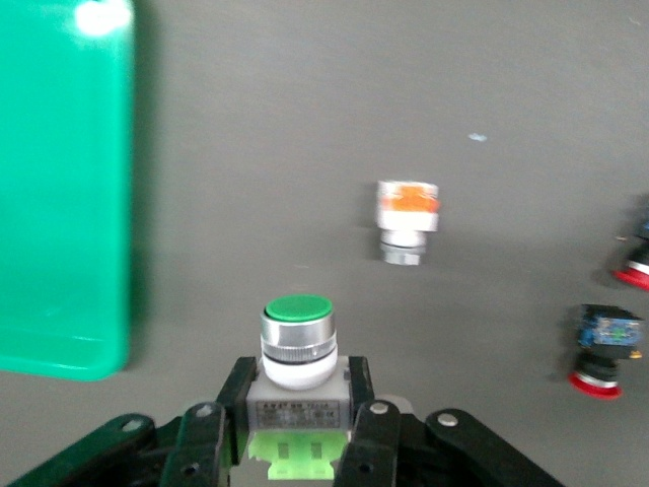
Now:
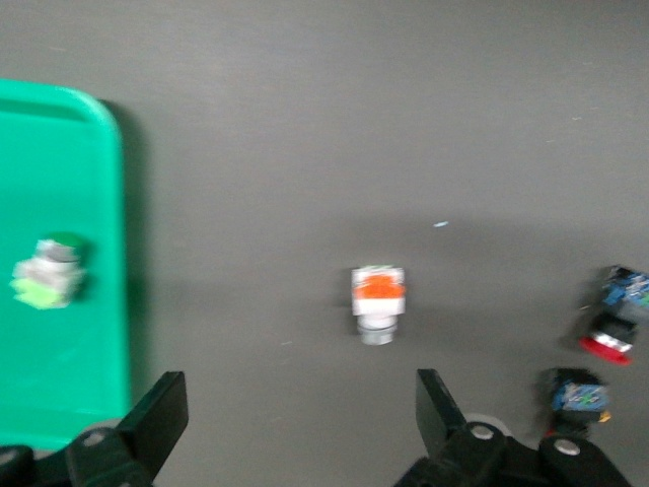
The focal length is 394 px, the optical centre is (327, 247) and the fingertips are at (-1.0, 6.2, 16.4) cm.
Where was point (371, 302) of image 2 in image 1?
[400, 214]
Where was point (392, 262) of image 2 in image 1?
[424, 177]
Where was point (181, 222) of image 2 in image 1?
[193, 124]
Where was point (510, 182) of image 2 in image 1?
[556, 94]
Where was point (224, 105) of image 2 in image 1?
out of view
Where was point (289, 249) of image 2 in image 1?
[311, 156]
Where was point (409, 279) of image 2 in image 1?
[441, 196]
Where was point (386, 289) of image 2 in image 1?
[419, 201]
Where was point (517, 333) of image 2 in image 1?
[550, 263]
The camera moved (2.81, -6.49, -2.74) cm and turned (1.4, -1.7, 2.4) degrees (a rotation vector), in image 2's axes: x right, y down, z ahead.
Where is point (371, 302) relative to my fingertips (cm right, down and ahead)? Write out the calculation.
In image 1: (400, 214)
Lens distortion: small
Without the rotation = (400, 214) rotated by (-1.4, 1.7, -2.4) degrees = (411, 220)
Disparity in y = 220 - 302 = -82 px
Pixels from centre = 220 - 247 = -27 px
Depth = (focal length * move down - pixels from centre * move ahead) / disparity = (394 * (-6.49) - (-27) * (-2.74)) / (-82) = (-2557.06 - 73.98) / (-82) = -2631.04 / (-82) = 32.1 cm
Right of the camera = (x - centre x) * depth / focal length = (371 - 327) * 32.1 / 394 = 3.6 cm
Down from the camera = (y - centre y) * depth / focal length = (302 - 247) * 32.1 / 394 = 4.5 cm
Offset = (right, down, depth) - fingertips = (3.6, 4.5, 32.1) - (-1.0, 6.2, 16.4) = (4.6, -1.7, 15.7) cm
Between the fingers? no
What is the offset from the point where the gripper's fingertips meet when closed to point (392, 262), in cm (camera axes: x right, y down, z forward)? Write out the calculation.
In image 1: (424, 177)
Lens distortion: small
Without the rotation = (424, 177) rotated by (-1.4, 1.7, -2.4) degrees = (433, 182)
Disparity in y = 182 - 262 = -80 px
Pixels from centre = 182 - 247 = -65 px
Depth = (focal length * move down - pixels from centre * move ahead) / disparity = (394 * (-6.49) - (-65) * (-2.74)) / (-80) = (-2557.06 - 178.1) / (-80) = -2735.16 / (-80) = 34.2 cm
Right of the camera = (x - centre x) * depth / focal length = (392 - 327) * 34.2 / 394 = 5.6 cm
Down from the camera = (y - centre y) * depth / focal length = (262 - 247) * 34.2 / 394 = 1.3 cm
Offset = (right, down, depth) - fingertips = (5.6, 1.3, 34.2) - (-1.0, 6.2, 16.4) = (6.6, -4.9, 17.8) cm
Between the fingers? no
